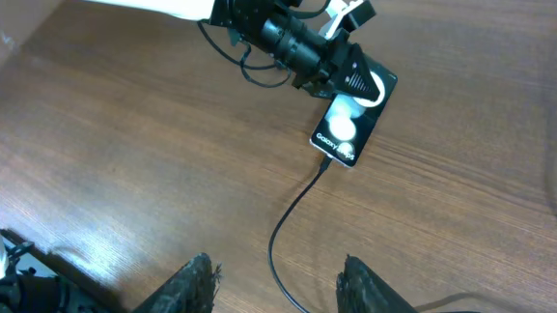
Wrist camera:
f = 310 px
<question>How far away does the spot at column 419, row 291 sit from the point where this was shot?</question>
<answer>34.9 cm</answer>
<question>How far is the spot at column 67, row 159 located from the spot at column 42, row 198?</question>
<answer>7.5 cm</answer>
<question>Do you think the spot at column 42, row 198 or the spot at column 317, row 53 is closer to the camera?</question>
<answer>The spot at column 317, row 53</answer>
